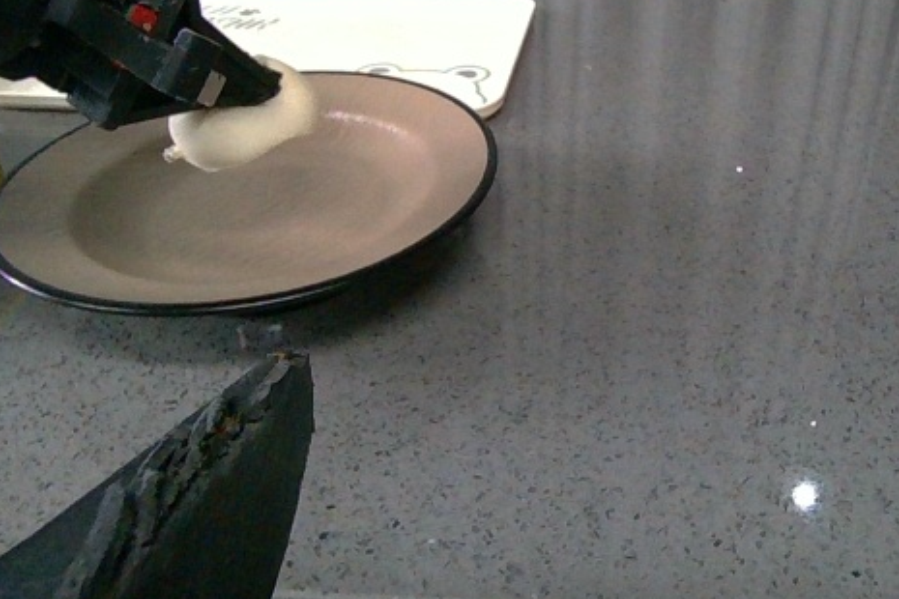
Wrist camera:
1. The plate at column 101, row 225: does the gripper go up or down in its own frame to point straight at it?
In the end effector's frame, the vertical direction toward the plate at column 101, row 225 is down.
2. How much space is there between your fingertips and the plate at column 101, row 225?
The gap from the gripper tips to the plate at column 101, row 225 is around 32.3 centimetres.
